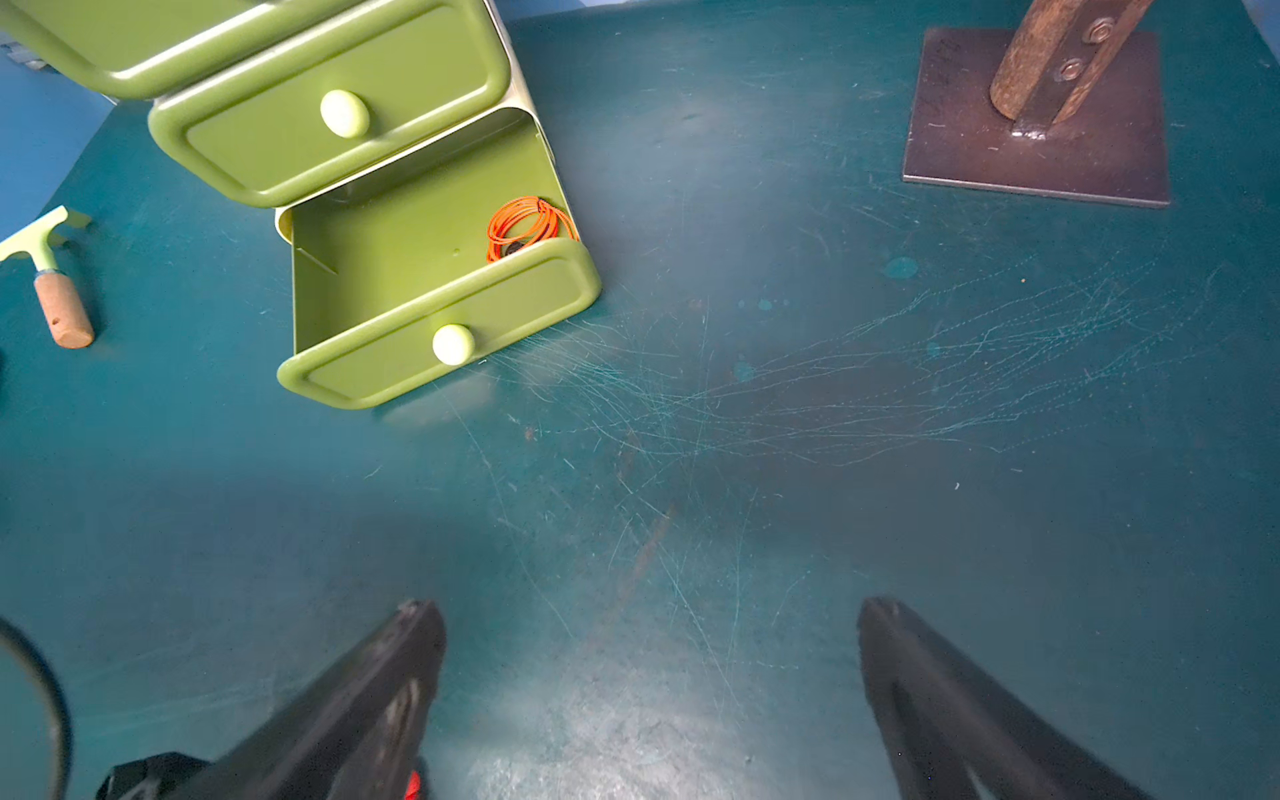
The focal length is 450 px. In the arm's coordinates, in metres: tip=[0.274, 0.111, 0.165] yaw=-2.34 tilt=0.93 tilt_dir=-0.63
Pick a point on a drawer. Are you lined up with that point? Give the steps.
Drawer: at (415, 57)
Going straight down, the gripper lands at: (697, 626)
Gap right in the picture: about -0.138 m
Gap up in the picture: about 0.274 m
Picture right, in the arm's axes = (cos(yaw), sin(yaw)) = (cos(-2.34), sin(-2.34)) = (-0.696, -0.718)
Picture up, in the arm's axes = (-sin(yaw), cos(yaw)) = (0.718, -0.696)
Move = gap right * picture right + gap up * picture up = -0.138 * (-0.696, -0.718) + 0.274 * (0.718, -0.696) = (0.293, -0.092) m
New position = tip + move = (0.274, 0.111) + (0.293, -0.092) = (0.567, 0.019) m
Length of the move = sqrt(0.293^2 + (-0.092)^2) = 0.307 m
Lined up (within 0.02 m)? 0.307 >= 0.02, so no
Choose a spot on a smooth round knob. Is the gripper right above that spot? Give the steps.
Smooth round knob: at (344, 112)
Going straight down, the gripper lands at: (697, 626)
Gap right in the picture: about -0.183 m
Gap up in the picture: about 0.248 m
Picture right, in the arm's axes = (cos(yaw), sin(yaw)) = (cos(-2.34), sin(-2.34)) = (-0.696, -0.718)
Picture up, in the arm's axes = (-sin(yaw), cos(yaw)) = (0.718, -0.696)
Move = gap right * picture right + gap up * picture up = -0.183 * (-0.696, -0.718) + 0.248 * (0.718, -0.696) = (0.305, -0.041) m
New position = tip + move = (0.274, 0.111) + (0.305, -0.041) = (0.579, 0.070) m
Length of the move = sqrt(0.305^2 + (-0.041)^2) = 0.308 m
Lined up (within 0.02 m)? 0.308 >= 0.02, so no
